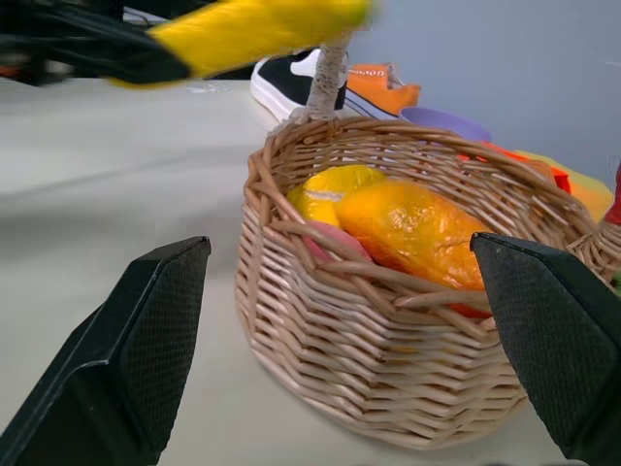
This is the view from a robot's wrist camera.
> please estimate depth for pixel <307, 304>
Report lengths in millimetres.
Its depth is about 164 millimetres.
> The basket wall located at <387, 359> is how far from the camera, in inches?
Its depth is about 6.2 inches.
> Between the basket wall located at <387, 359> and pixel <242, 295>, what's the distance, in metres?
Looks like 0.096 metres.
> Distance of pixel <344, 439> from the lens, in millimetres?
Estimated at 182 millimetres.
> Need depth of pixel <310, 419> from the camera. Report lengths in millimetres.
The camera is 189 millimetres from pixel <310, 419>.
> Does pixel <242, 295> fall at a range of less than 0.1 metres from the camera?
Nope.
